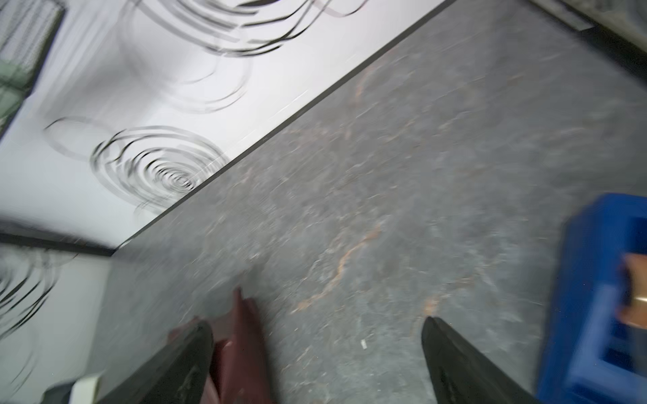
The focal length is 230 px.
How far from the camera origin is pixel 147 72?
389 millimetres

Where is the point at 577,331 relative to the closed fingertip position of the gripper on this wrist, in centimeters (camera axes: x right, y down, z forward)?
(17.9, 3.4, 6.1)

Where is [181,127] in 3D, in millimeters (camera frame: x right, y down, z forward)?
(-292, -148, 486)

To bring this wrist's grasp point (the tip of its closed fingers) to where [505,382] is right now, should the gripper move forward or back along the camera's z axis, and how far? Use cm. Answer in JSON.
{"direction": "back", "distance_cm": 3.4}

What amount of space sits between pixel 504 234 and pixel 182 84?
53.3 centimetres

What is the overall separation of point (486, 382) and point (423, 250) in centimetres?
21.8

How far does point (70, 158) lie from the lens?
0.49m

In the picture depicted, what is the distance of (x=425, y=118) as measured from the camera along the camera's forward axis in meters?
0.32

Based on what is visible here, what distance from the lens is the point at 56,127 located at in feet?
1.43

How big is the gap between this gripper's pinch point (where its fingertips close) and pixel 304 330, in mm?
246

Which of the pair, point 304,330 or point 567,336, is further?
point 304,330

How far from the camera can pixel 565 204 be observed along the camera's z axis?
8.46 inches

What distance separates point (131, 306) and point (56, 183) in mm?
329

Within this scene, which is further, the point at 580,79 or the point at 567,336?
the point at 580,79

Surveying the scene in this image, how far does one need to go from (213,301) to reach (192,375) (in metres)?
0.39

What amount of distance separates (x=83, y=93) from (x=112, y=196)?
302 millimetres

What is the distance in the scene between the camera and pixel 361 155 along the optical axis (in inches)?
13.91

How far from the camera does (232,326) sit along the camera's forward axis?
0.28m

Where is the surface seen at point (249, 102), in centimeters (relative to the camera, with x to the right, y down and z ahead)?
(-14.1, -19.0, 46.7)

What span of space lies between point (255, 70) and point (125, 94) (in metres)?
0.24

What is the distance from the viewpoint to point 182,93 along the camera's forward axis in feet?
1.41

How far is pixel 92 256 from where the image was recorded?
0.73 meters

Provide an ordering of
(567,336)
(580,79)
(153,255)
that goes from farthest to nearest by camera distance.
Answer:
(153,255) > (580,79) > (567,336)

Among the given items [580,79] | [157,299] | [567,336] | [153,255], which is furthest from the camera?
[153,255]

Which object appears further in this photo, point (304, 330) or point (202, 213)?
point (202, 213)

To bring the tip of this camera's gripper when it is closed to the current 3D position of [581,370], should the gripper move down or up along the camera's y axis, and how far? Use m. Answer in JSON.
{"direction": "down", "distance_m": 0.055}

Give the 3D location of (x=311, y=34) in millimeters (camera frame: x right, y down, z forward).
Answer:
(-10, -268, 389)
